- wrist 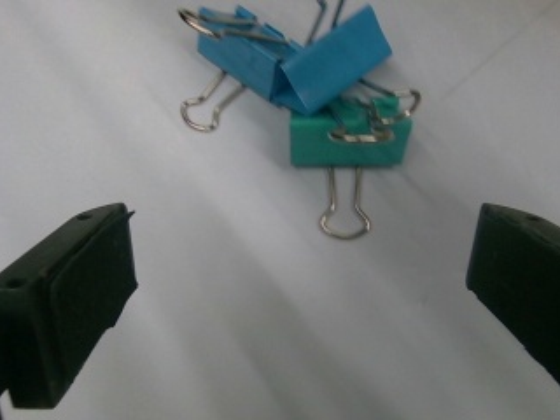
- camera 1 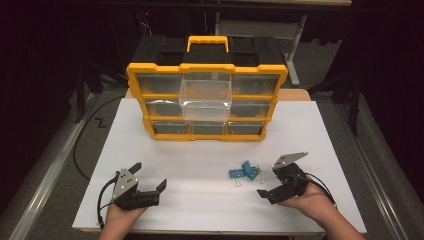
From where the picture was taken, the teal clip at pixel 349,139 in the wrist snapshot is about 132 mm away.
